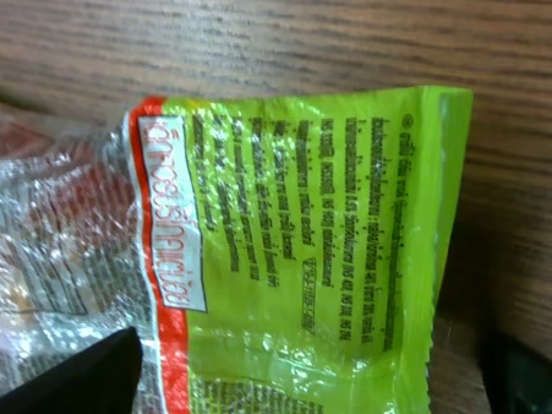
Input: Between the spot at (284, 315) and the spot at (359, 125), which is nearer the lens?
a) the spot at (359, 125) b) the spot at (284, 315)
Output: a
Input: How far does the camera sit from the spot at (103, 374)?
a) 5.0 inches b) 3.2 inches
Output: b
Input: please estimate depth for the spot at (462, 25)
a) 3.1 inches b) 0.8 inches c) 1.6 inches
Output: a
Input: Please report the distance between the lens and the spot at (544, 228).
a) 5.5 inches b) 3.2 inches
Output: b
